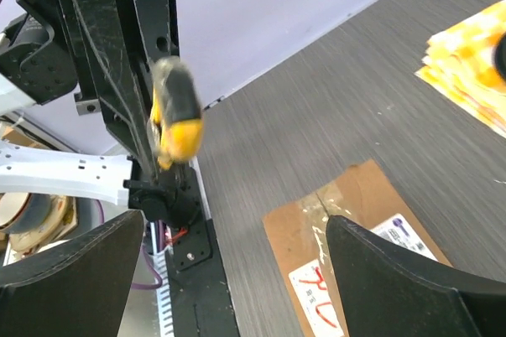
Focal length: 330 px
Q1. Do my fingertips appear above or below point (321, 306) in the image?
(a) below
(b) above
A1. (b)

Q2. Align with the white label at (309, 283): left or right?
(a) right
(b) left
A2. (a)

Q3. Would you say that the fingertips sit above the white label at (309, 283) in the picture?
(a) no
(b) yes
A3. (b)

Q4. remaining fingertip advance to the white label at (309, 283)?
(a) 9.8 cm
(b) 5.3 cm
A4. (b)

